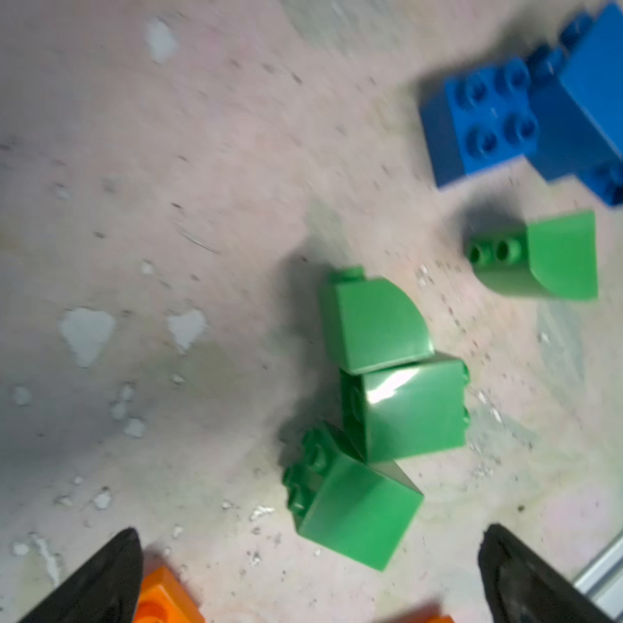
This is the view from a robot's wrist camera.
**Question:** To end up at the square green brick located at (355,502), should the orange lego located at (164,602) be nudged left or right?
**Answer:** Right.

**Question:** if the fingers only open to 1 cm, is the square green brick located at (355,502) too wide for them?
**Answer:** Yes.

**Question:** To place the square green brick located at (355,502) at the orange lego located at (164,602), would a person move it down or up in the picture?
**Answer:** Down.

